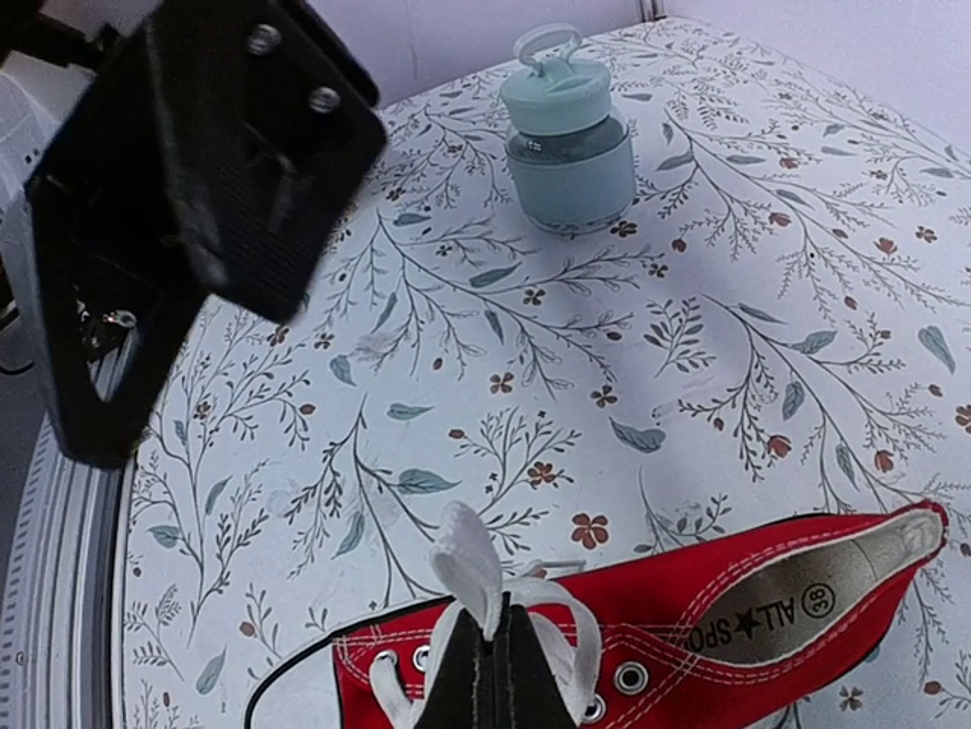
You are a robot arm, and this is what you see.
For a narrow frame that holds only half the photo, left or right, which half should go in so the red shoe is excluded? left
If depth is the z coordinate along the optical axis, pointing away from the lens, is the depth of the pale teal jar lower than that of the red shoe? no
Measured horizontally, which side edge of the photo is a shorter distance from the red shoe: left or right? right
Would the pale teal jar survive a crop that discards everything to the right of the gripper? no
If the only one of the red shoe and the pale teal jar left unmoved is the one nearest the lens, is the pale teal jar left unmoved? no
